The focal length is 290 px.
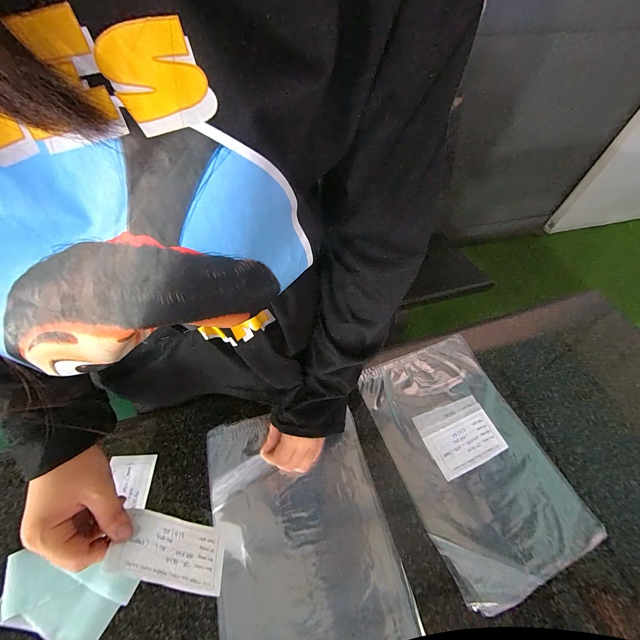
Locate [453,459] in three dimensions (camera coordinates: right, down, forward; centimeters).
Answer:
(18.1, 18.9, 39.2)

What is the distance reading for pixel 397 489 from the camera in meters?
0.373

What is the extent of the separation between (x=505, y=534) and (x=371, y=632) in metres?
0.189

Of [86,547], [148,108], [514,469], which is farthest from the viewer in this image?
[514,469]

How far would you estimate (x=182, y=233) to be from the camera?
0.115m

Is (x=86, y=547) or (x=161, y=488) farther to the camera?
(x=161, y=488)

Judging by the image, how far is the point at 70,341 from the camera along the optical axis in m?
0.141

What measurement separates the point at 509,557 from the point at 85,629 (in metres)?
0.464

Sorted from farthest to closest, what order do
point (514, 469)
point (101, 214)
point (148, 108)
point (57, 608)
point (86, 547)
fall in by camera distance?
point (514, 469) > point (57, 608) > point (86, 547) > point (101, 214) > point (148, 108)

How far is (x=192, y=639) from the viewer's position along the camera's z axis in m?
0.295

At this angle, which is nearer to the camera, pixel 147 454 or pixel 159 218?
pixel 159 218

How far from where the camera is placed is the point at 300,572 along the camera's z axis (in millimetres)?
330

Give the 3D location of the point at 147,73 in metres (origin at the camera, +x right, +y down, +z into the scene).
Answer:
(-0.057, -0.082, 0.096)

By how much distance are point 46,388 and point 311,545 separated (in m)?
0.323

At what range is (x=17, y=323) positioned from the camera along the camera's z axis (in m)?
0.144

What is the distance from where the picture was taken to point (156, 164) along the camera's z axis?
105 mm

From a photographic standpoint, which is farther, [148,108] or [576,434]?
[576,434]

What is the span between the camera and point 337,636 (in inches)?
11.67

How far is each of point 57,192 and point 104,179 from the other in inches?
0.78

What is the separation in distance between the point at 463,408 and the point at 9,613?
1.910ft

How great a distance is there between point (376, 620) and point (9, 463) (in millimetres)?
491

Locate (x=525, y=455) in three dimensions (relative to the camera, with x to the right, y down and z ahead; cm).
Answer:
(28.3, 18.6, 39.8)

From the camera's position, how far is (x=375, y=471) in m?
0.384
